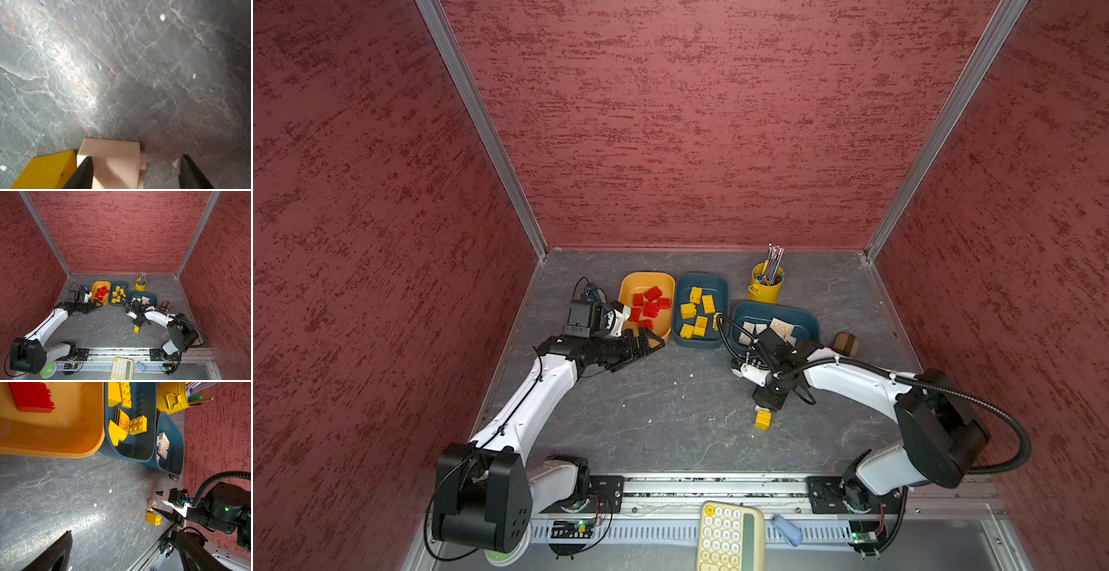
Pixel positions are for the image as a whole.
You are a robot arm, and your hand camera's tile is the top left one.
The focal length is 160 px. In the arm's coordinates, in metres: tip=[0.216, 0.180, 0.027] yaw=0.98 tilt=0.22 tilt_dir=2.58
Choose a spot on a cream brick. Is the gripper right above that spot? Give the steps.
Cream brick: pixel (116, 171)
Going straight down, the gripper lands at: (132, 159)
Offset right in the image ≈ -0.010 m
Offset up in the image ≈ -0.007 m
Image right, in the arm's axes = (cos(yaw), sin(yaw)) = (cos(0.98), sin(0.98)) = (0.557, 0.830)
Image up, in the arm's axes = (-sin(yaw), cos(yaw)) = (-0.830, 0.557)
Move = offset right × image right + offset up × image up = -0.010 × (0.557, 0.830) + (-0.007) × (-0.830, 0.557) = (0.000, -0.012) m
New position = tip + move = (0.216, 0.180) + (0.000, -0.012) = (0.216, 0.168) m
Length of the move = √(0.000² + (-0.012)²) = 0.012 m
Lined up (within 0.02 m)? 0.012 < 0.02, so yes
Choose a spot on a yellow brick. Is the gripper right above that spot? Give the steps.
Yellow brick: pixel (41, 183)
Going straight down, the gripper lands at: (132, 159)
Offset right in the image ≈ -0.052 m
Offset up in the image ≈ -0.007 m
Image right, in the arm's axes = (cos(yaw), sin(yaw)) = (cos(0.98), sin(0.98)) = (0.557, 0.830)
Image up, in the arm's axes = (-sin(yaw), cos(yaw)) = (-0.830, 0.557)
Move = offset right × image right + offset up × image up = -0.052 × (0.557, 0.830) + (-0.007) × (-0.830, 0.557) = (-0.023, -0.047) m
New position = tip + move = (0.216, 0.180) + (-0.023, -0.047) = (0.193, 0.133) m
Length of the move = √((-0.023)² + (-0.047)²) = 0.052 m
Lined up (within 0.02 m)? 0.052 ≥ 0.02, so no
